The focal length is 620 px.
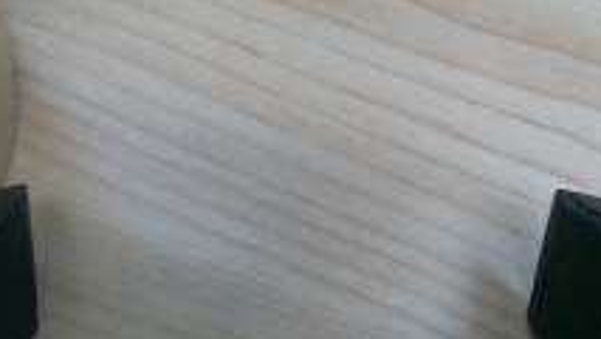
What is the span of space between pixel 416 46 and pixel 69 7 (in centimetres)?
7.4

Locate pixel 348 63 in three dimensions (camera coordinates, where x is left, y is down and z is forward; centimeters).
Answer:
(-0.9, -2.1, 12.8)

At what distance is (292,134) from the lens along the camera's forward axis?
0.389 feet

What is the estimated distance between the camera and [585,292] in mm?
83

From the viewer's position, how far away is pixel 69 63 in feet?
0.399

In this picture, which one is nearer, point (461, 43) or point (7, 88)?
point (7, 88)

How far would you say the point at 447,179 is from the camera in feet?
0.384

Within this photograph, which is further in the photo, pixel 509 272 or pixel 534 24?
pixel 534 24

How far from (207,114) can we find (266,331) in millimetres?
44

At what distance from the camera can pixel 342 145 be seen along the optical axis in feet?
0.388

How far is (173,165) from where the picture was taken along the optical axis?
112 mm

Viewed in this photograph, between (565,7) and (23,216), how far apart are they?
12.0cm

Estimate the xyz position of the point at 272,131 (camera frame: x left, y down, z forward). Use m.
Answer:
(0.006, -0.007, 0.118)

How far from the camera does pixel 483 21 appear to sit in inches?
5.43

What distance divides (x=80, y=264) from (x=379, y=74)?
69mm

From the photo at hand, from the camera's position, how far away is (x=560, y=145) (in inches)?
4.86

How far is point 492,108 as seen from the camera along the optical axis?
0.126 m

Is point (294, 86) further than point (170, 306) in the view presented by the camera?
Yes

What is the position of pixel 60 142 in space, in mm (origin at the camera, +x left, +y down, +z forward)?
(46, -5, 112)

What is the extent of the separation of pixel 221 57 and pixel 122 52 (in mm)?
21

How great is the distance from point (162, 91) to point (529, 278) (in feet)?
0.246
